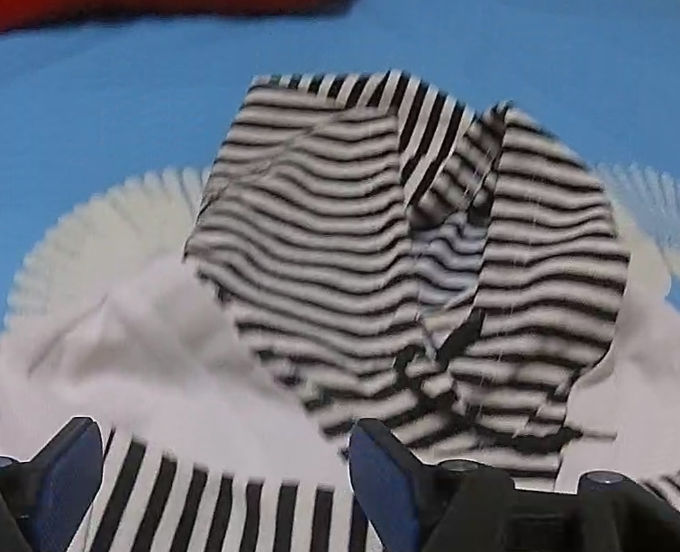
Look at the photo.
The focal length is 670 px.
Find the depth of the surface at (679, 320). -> Roughly 36.4 centimeters.
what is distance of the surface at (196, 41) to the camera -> Roughly 61.6 centimeters.
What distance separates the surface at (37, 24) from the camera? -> Roughly 62.4 centimeters.
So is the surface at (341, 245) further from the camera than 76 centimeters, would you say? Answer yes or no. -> No.
